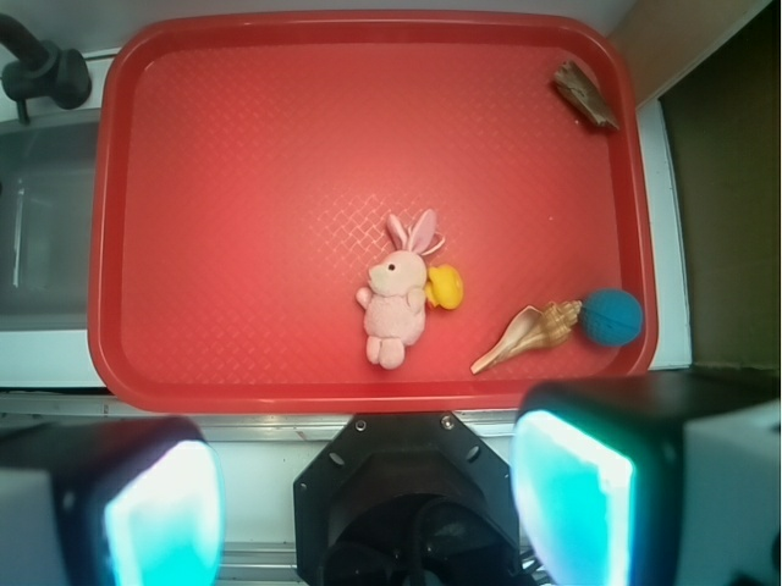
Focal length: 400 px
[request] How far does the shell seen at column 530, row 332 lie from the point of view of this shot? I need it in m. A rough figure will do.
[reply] Roughly 0.30 m.
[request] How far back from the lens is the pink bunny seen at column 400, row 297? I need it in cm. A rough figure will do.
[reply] That's 30 cm.
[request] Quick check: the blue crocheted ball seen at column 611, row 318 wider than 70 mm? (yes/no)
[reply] No.
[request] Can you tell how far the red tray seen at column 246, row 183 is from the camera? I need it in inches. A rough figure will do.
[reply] Close to 13 in.
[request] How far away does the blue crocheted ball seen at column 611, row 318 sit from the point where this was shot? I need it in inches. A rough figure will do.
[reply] Its depth is about 12 in.
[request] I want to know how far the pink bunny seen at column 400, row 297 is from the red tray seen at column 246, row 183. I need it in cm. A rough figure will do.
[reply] Straight line: 16 cm.
